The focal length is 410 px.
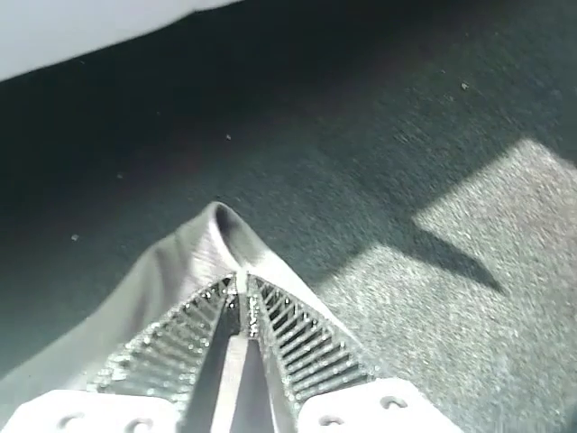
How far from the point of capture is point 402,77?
0.860ft

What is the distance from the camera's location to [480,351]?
17.8 centimetres

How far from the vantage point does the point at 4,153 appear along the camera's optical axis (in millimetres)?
224

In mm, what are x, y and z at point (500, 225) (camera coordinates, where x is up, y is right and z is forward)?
(-5, 110, 211)

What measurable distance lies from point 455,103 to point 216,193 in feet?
0.510

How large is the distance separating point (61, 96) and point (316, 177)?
15.9 cm

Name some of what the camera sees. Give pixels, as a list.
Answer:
- shirt (181, 271)

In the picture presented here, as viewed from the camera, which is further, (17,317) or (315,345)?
(17,317)

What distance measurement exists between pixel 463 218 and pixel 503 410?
90 mm

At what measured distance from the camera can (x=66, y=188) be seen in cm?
21.2

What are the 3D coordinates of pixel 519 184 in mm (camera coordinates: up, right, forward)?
(17, 126, 223)

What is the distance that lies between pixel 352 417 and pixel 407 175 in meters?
0.171

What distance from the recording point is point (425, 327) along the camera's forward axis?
7.18 inches

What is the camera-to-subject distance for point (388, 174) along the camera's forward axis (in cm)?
22.4

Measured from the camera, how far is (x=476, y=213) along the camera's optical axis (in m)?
0.214

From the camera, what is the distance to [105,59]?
0.854ft

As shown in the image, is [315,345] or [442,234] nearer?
[315,345]
